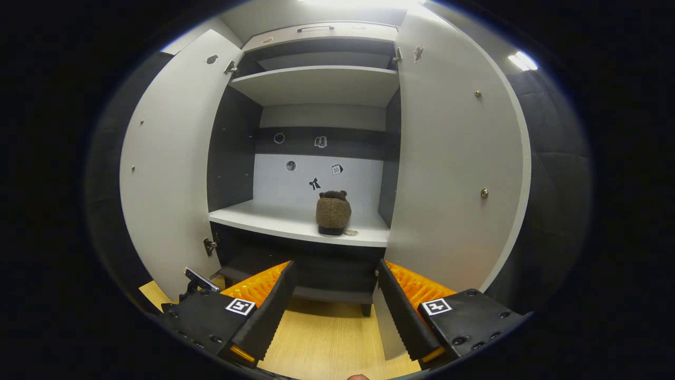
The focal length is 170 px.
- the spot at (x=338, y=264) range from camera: 51.3 centimetres.
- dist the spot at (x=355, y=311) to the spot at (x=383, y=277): 44.2 centimetres.
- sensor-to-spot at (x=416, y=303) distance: 7.1 centimetres.
